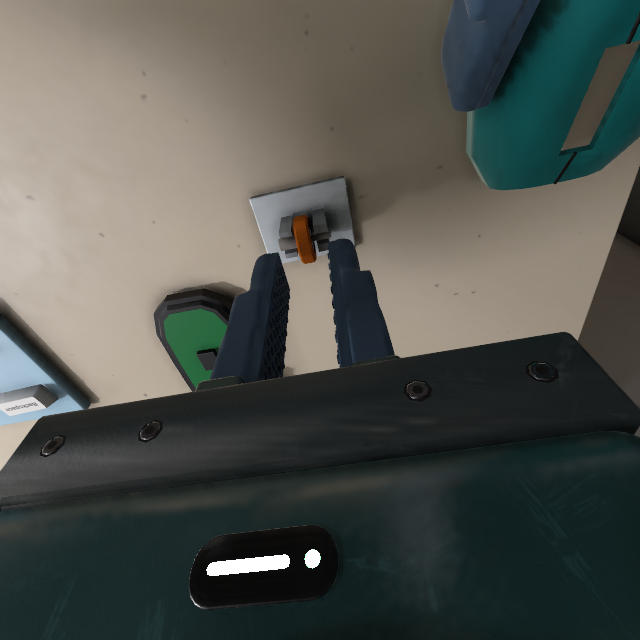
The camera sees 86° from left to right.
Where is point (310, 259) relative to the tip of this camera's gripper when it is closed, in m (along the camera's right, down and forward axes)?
(0.001, -0.006, 0.015)

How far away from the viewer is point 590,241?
0.20 metres

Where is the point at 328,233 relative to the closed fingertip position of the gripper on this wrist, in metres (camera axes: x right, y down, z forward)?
(0.009, -0.019, 0.017)

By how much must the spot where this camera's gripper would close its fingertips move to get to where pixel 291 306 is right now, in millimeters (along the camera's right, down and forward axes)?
(-13, 15, 71)

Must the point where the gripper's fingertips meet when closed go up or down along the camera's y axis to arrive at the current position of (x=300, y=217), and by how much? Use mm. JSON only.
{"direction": "up", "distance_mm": 25}

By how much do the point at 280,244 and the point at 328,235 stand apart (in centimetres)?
2.4

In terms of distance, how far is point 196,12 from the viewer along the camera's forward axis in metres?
0.13

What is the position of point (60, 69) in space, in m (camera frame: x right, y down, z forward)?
(-0.108, -0.105, 0.142)

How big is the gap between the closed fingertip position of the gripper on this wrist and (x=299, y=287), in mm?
63

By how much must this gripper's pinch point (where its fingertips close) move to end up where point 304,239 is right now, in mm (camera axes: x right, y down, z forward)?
(-2, -14, 8)

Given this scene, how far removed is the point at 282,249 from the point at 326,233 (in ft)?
0.08

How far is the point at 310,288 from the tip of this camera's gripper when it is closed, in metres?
0.06

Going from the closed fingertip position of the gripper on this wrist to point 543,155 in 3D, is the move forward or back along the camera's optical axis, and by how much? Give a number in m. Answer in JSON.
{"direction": "back", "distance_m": 0.043}

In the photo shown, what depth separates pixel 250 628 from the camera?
38 mm

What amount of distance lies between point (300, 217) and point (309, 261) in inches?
0.83

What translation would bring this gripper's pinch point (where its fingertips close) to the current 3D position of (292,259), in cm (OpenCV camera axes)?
(-1.1, -1.1, 4.6)

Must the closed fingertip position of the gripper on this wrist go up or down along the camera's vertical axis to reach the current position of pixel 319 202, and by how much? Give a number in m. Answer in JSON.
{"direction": "up", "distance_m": 0.037}

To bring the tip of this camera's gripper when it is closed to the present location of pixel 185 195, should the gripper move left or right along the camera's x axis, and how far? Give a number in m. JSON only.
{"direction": "left", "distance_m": 0.064}

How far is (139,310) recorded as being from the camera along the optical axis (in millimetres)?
220

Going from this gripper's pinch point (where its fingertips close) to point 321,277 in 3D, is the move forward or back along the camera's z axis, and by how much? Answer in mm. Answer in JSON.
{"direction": "forward", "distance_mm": 59}
